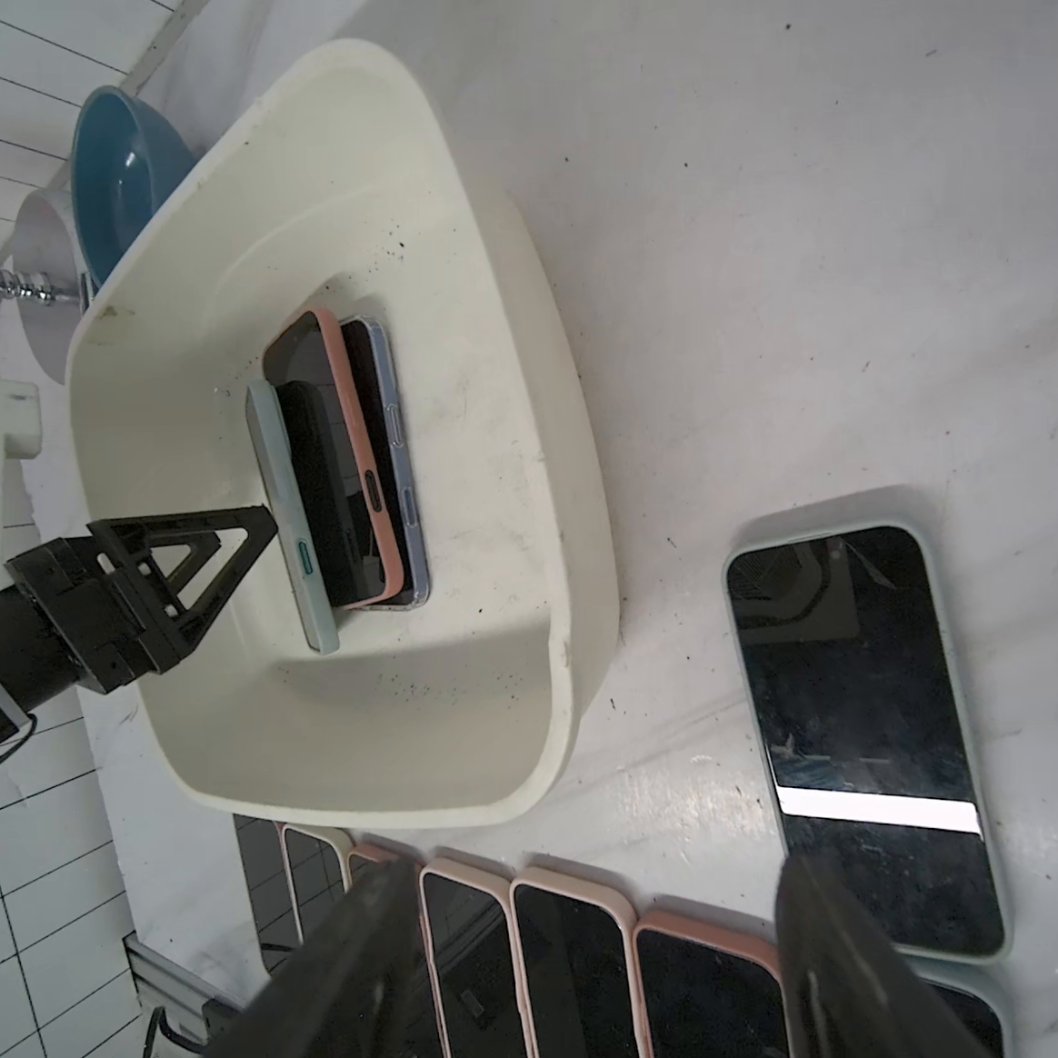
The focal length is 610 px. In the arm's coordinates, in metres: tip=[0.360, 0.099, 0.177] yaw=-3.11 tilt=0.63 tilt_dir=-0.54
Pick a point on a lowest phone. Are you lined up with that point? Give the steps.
Lowest phone: at (407, 473)
Where the gripper would land, going straight down: (822, 641)
Gap right in the picture ≈ -0.219 m
Gap up in the picture ≈ 0.053 m
Picture right, in the arm's axes = (cos(yaw), sin(yaw)) = (cos(-3.11), sin(-3.11)) = (-1.000, -0.032)
Picture up, in the arm's axes = (-sin(yaw), cos(yaw)) = (0.032, -1.000)
Move = gap right · picture right + gap up · picture up = -0.219 · (-1.000, -0.032) + 0.053 · (0.032, -1.000) = (0.221, -0.046) m
Target = tip + move = (0.360, 0.099) + (0.221, -0.046) = (0.581, 0.053) m
Length of the move = √(0.221² + (-0.046)²) = 0.226 m
Lined up (within 0.02 m)? 0.226 ≥ 0.02, so no
